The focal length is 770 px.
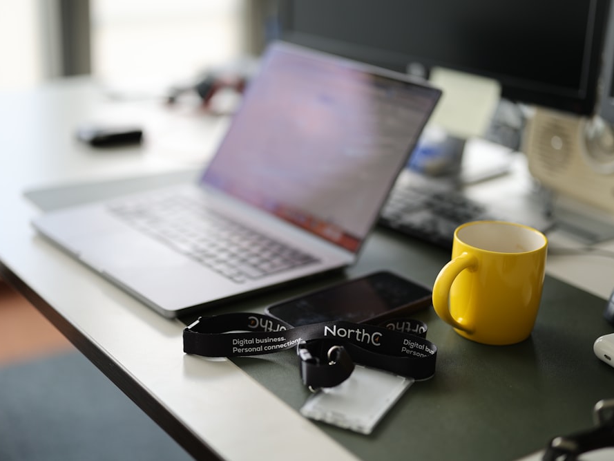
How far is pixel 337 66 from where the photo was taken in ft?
3.36

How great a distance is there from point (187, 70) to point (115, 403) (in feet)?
5.24

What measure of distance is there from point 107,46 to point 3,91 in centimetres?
107

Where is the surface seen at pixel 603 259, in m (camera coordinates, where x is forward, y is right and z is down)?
(0.95, 0.37, 0.04)

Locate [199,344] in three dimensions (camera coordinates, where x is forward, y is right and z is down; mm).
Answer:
(703, -98, 104)

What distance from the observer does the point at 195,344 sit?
0.71m

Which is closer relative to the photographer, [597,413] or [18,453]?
[597,413]

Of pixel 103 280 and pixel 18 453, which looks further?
pixel 18 453

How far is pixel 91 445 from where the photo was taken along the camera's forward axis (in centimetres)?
170

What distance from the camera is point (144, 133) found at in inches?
59.0

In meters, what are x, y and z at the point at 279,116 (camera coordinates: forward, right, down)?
(1.07, -0.04, -0.16)

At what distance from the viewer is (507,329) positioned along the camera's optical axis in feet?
2.39

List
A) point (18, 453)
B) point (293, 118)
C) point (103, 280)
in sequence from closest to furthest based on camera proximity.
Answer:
1. point (103, 280)
2. point (293, 118)
3. point (18, 453)

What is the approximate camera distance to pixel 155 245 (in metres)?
0.94

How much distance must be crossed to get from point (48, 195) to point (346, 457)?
73 cm

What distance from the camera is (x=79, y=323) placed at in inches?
30.3

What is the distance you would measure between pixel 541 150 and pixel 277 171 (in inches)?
15.9

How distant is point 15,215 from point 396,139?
529mm

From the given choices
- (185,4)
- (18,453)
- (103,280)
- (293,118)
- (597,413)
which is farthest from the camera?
(185,4)

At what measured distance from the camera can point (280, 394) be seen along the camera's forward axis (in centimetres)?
65

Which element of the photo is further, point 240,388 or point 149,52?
point 149,52

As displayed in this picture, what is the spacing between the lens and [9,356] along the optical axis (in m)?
2.06

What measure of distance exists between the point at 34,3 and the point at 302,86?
5.46 ft
